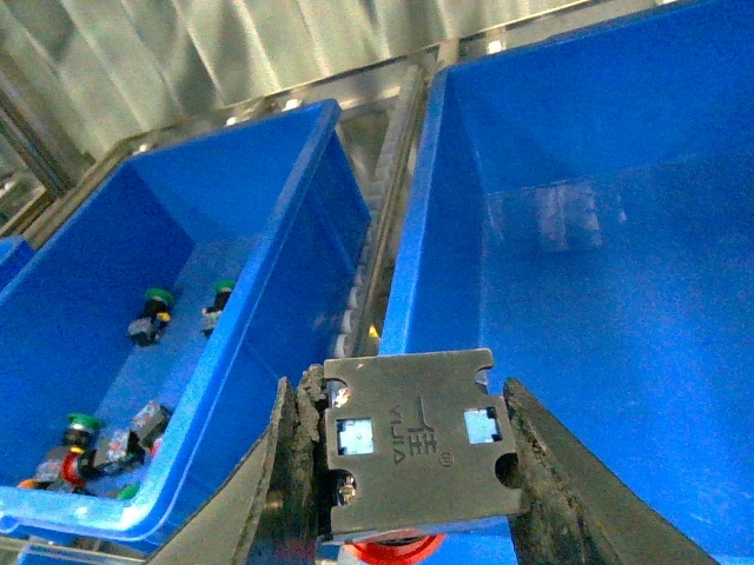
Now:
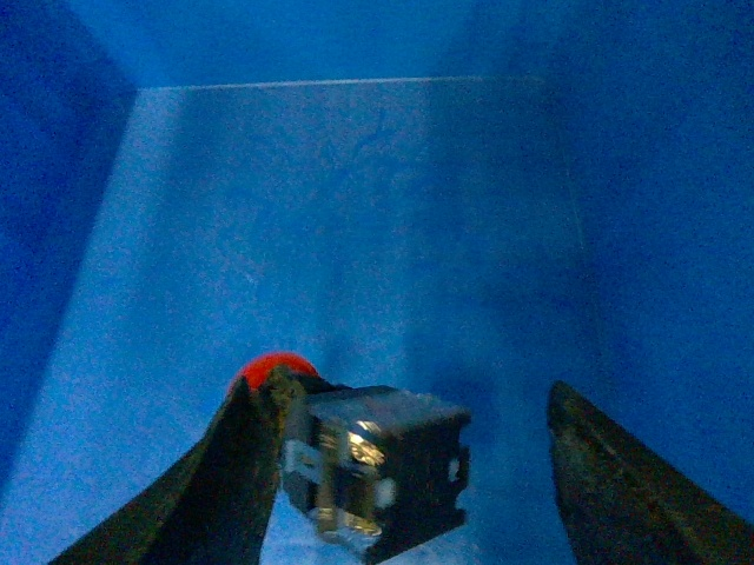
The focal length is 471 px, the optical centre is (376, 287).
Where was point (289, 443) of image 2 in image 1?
on the gripper
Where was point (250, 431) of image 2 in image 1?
on the gripper
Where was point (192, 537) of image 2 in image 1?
on the gripper
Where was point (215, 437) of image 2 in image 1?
on the gripper
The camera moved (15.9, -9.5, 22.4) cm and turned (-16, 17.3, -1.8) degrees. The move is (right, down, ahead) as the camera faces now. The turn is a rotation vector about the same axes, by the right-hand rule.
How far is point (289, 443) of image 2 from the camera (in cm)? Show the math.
In image 1: it moves with the camera, so can't triangulate
Depth ≈ 10.1 cm
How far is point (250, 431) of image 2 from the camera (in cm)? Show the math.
In image 1: it moves with the camera, so can't triangulate
Depth ≈ 8.4 cm
